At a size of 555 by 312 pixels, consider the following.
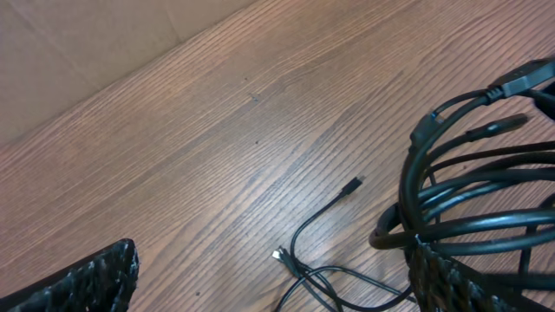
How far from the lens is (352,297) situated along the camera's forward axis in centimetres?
31.4

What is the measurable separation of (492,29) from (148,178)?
1.849 feet

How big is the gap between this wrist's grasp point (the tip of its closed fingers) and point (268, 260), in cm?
25.3

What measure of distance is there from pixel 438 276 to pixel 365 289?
26.9 cm

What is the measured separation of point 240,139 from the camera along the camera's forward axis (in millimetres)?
389

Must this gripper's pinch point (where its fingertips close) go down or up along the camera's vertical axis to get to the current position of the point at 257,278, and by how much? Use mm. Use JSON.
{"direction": "down", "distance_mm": 108}

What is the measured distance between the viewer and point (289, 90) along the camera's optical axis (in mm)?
414

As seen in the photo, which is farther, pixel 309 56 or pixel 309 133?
pixel 309 56

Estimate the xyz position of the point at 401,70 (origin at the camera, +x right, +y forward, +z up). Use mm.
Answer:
(184, 418, 128)

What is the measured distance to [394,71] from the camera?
16.45 inches

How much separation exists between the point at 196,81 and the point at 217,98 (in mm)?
47

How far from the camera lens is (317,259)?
1.083 ft

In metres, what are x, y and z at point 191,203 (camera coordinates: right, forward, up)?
(-0.111, 0.360, -0.060)

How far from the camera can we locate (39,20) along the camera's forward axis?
1.049 feet

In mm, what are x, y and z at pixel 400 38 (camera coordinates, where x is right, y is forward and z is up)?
(191, 439, 185)

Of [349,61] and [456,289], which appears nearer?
[456,289]

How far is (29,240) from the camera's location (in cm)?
35.2

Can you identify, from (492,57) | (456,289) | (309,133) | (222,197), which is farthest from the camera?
(492,57)

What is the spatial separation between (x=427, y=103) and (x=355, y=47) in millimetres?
137

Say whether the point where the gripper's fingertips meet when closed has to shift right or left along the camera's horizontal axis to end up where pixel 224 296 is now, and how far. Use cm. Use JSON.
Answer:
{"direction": "left", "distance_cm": 6.1}

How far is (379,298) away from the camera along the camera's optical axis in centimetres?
31.3

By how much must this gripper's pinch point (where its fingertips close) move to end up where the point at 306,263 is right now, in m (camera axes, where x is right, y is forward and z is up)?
(0.034, 0.233, -0.092)

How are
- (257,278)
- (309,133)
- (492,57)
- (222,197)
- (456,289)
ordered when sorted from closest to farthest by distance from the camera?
(456,289), (257,278), (222,197), (309,133), (492,57)

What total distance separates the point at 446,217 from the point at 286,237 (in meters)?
0.196

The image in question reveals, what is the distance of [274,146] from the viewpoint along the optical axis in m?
0.383

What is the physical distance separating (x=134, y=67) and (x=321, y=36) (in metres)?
0.296

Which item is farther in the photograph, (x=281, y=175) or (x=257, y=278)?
(x=281, y=175)
